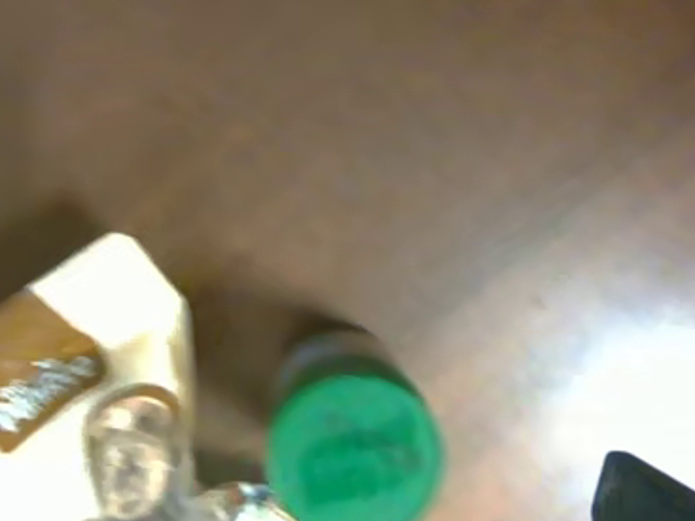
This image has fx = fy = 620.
1. Camera view: the green-lidded jar @ (x=356, y=440) left or right of the gripper?
[A] left
[B] right
B
2. What is the forward (approach-axis) distance from the jaw tips to the green-lidded jar @ (x=356, y=440)?
[A] 11 cm
[B] 16 cm
A
